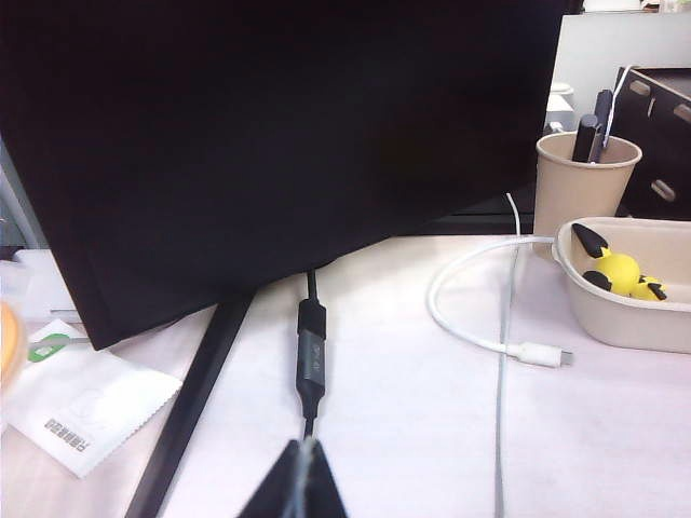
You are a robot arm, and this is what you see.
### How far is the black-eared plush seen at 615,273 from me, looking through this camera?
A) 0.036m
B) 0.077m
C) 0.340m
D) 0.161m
C

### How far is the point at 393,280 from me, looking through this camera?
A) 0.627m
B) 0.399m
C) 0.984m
B

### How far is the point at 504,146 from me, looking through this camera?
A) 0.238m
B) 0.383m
B

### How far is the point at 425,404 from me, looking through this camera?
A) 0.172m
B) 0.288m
B

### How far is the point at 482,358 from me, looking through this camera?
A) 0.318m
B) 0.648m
A

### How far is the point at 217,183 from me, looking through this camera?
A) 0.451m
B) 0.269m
B

